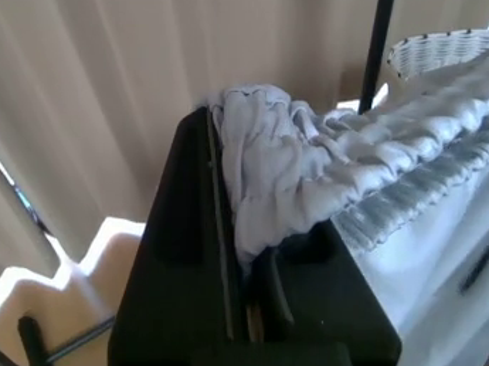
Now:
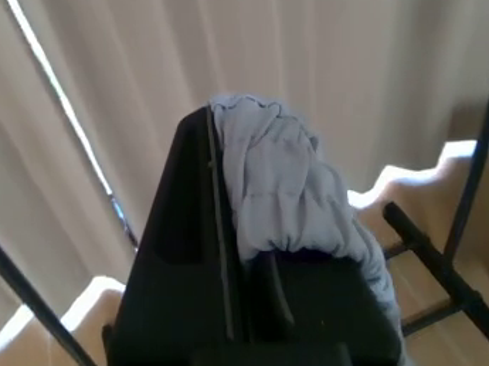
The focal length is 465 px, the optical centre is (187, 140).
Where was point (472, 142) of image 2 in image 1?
[361, 102]
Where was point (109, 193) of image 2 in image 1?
[12, 183]
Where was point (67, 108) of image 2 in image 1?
out of view
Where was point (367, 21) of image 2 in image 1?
out of view
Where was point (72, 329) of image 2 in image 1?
out of view
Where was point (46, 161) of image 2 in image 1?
out of view
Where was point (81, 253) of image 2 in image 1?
out of view
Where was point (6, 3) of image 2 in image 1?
out of view
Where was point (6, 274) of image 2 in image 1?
out of view
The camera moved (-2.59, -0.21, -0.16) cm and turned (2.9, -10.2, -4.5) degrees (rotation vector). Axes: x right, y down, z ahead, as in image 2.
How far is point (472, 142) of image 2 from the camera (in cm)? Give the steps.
In image 1: (361, 102)
Lens distortion: small
With the camera's turn undone = (361, 102) rotated by (-2.9, 10.2, 4.5) degrees = (464, 142)
Disparity in x = 464 − 472 = -8 px, too small to triangulate
Depth by eye ≈ 115.5 cm
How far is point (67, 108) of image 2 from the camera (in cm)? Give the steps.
In image 1: out of view, so can't triangulate
Depth by eye ≈ 75.6 cm
